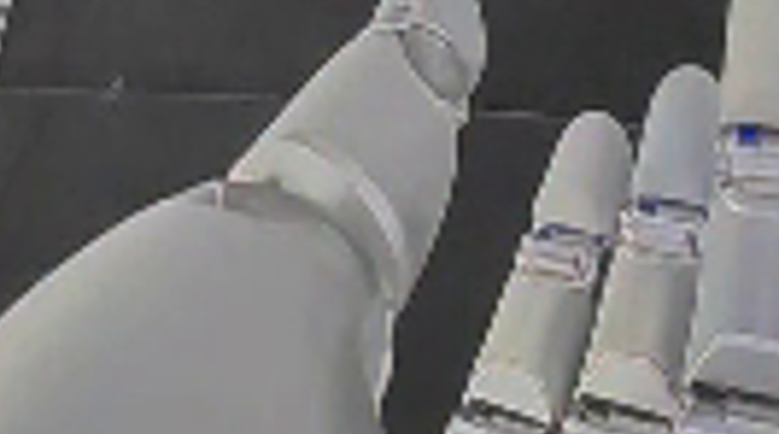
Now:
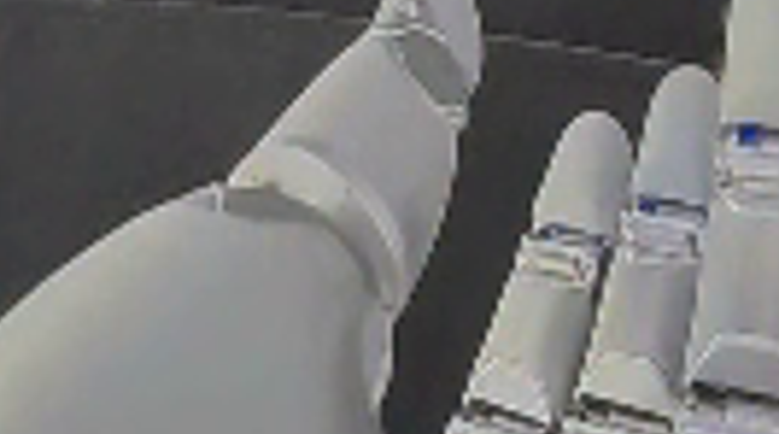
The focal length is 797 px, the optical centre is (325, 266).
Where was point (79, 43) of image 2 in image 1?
[92, 139]
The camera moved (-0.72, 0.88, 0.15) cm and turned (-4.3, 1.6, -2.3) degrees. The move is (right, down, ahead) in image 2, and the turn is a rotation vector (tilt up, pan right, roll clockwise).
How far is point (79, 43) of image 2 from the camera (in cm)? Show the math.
Match in image 1: (92, 139)
Lens distortion: too large to triangulate
Estimated depth ≈ 97.1 cm
